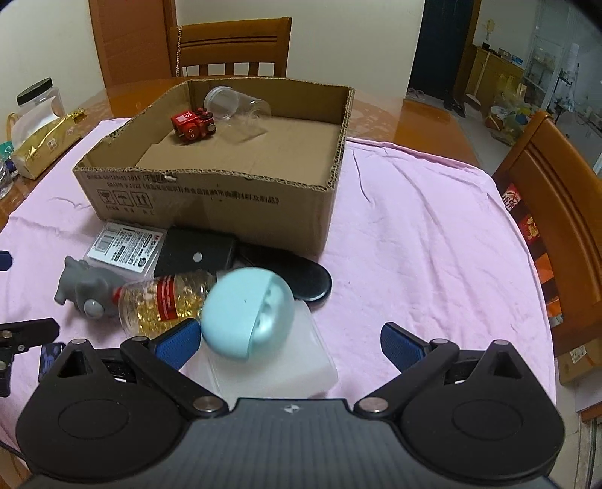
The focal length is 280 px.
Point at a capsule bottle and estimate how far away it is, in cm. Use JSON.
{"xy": [162, 301], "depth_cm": 16.2}
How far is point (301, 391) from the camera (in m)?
0.145
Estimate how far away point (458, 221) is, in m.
0.269
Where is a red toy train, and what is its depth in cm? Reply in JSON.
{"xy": [193, 124], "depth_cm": 30.7}
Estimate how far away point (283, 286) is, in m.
0.146
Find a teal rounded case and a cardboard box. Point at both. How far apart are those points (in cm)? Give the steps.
Teal rounded case: at (245, 312), depth: about 12.9 cm
Cardboard box: at (211, 203), depth: about 20.4 cm
Gap in the image plane: about 7.8 cm
Depth gap = 20.4 - 12.9 = 7.5 cm
Straight-line distance = sqrt(gap in the image plane^2 + depth gap^2) = sqrt(7.8^2 + 7.5^2) = 10.8 cm
